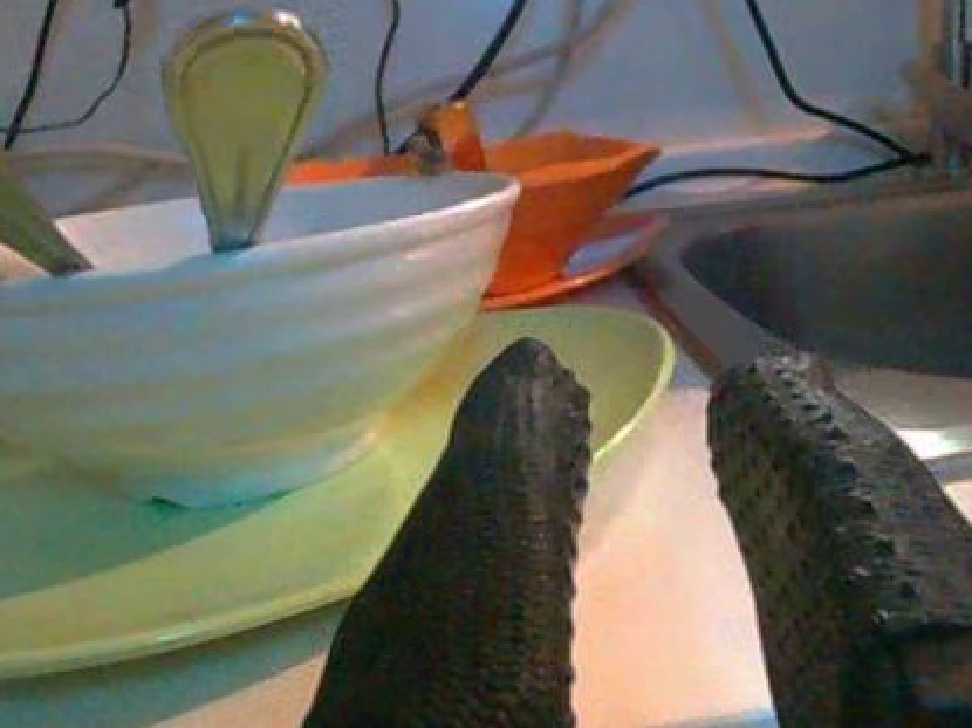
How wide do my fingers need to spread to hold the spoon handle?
The real width of the spoon handle is roughly 28 millimeters.
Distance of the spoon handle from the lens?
The distance from the camera to the spoon handle is 181 millimeters.
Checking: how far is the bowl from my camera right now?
Along the camera's viewing axis, the bowl is 183 millimeters out.
